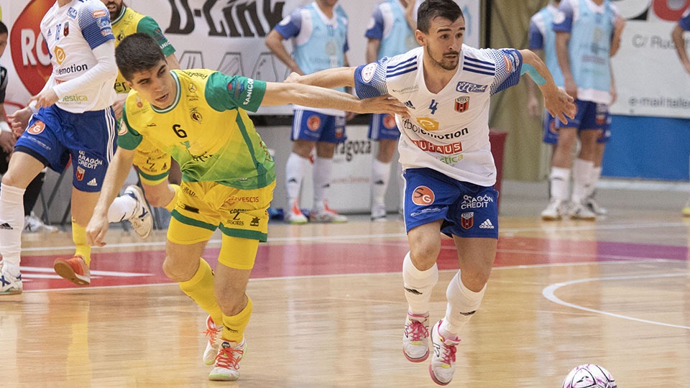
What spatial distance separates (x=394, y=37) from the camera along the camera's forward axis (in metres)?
25.6

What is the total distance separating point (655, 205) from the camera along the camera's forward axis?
102ft

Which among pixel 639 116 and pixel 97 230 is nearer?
pixel 97 230

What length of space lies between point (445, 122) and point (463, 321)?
41.2 inches

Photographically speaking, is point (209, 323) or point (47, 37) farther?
point (47, 37)

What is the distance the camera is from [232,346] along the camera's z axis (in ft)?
34.7

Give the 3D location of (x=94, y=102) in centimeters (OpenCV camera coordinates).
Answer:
(-185, -68, 1535)

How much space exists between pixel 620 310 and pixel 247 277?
457 centimetres

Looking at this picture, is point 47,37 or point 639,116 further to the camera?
point 639,116

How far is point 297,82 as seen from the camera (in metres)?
10.1

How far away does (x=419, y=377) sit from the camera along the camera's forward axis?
1081 centimetres

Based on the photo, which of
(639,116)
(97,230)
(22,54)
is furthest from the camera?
(639,116)

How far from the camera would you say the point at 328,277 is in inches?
679

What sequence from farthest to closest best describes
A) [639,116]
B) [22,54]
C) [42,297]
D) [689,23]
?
[639,116] > [689,23] > [22,54] > [42,297]

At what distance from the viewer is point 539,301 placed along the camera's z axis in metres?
15.2

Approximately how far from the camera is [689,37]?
30.8 m

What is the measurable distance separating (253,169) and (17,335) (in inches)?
88.0

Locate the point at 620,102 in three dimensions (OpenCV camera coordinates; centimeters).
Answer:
(431, -143, 3250)

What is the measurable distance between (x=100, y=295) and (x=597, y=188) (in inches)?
778

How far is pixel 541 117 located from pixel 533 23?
264 inches

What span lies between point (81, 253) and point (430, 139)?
5.22 m

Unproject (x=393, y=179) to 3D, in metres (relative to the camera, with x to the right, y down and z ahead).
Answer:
(0.66, -0.19, 28.23)

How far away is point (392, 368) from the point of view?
1111 centimetres
